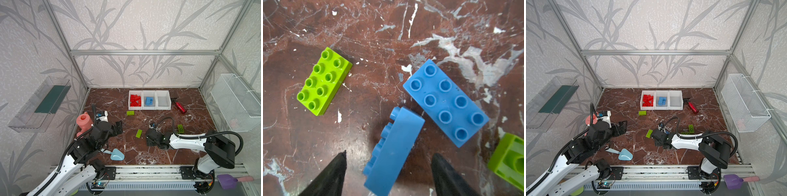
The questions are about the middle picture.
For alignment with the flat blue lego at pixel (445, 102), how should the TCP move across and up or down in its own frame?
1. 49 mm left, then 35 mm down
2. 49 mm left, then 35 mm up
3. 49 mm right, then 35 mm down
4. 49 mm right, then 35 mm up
4.
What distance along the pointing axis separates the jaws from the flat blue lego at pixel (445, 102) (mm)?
20 mm
